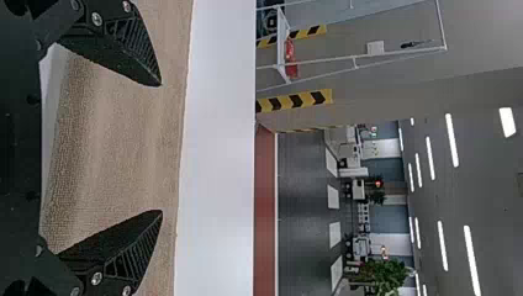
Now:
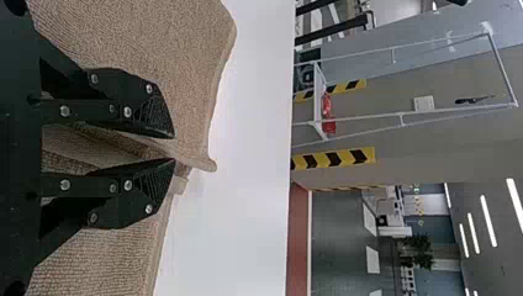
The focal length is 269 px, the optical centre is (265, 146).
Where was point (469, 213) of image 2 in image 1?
[416, 154]
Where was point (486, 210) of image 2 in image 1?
[429, 149]
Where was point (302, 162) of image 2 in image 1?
[268, 104]
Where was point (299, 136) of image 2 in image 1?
[264, 79]
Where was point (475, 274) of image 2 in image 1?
[417, 204]
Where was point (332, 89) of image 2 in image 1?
[295, 34]
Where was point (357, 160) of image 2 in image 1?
[316, 101]
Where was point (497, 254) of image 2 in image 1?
[434, 186]
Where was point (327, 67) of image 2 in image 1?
[290, 12]
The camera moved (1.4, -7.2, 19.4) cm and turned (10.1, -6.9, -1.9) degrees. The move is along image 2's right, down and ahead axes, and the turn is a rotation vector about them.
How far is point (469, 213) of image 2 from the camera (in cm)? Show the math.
In image 1: (416, 154)
Lens distortion: small
Without the rotation = (416, 154) rotated by (-10.1, 6.9, 1.9) degrees = (465, 211)
Disparity in x = 465 - 469 = -4 px, too small to triangulate
Depth ≈ 856.2 cm
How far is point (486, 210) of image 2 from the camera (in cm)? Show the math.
In image 1: (429, 149)
Lens distortion: small
Without the rotation = (429, 149) rotated by (-10.1, 6.9, 1.9) degrees = (480, 206)
Disparity in x = 480 - 486 = -6 px, too small to triangulate
Depth ≈ 671.8 cm
